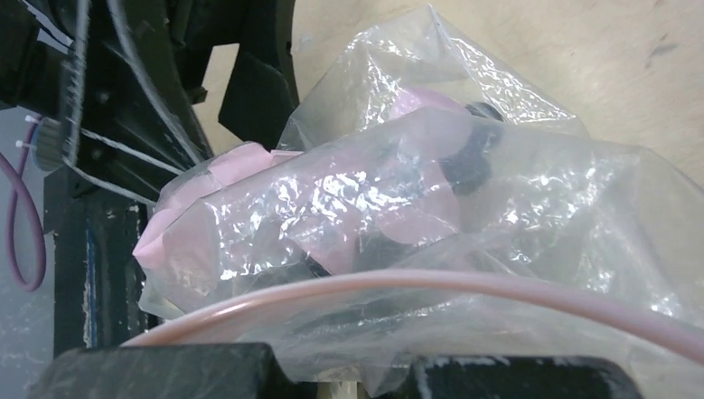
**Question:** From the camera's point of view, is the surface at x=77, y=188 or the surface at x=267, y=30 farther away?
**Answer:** the surface at x=77, y=188

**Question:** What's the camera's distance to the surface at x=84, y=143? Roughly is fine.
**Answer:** around 17 cm

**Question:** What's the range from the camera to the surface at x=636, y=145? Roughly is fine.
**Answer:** around 20 cm

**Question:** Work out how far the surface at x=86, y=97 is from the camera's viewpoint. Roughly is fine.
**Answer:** around 15 cm

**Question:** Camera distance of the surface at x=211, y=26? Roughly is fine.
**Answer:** around 20 cm

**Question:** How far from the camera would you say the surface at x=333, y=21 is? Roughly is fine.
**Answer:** around 31 cm

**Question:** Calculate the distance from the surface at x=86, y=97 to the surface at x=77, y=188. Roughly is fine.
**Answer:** around 28 cm

